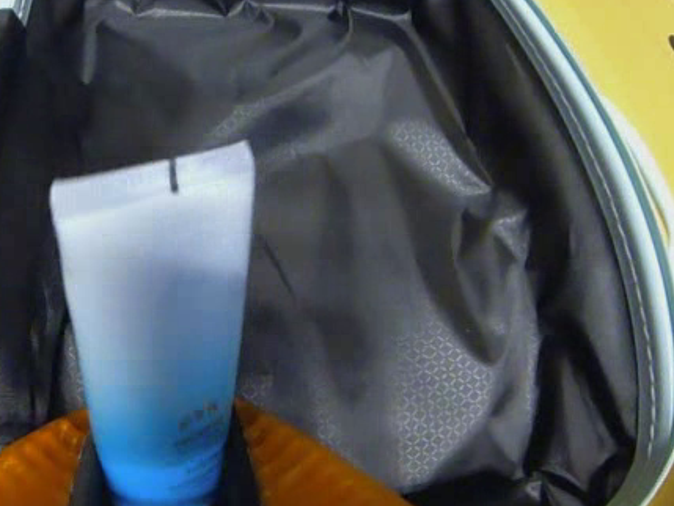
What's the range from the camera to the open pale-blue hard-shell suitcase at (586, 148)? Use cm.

~16.6 centimeters

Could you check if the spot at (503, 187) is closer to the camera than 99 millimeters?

no

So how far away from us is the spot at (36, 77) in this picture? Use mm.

~137 millimeters

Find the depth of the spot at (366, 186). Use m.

~0.195 meters

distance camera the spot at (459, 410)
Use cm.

~17.3 centimeters

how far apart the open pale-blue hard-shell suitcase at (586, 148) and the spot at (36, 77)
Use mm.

~199 millimeters

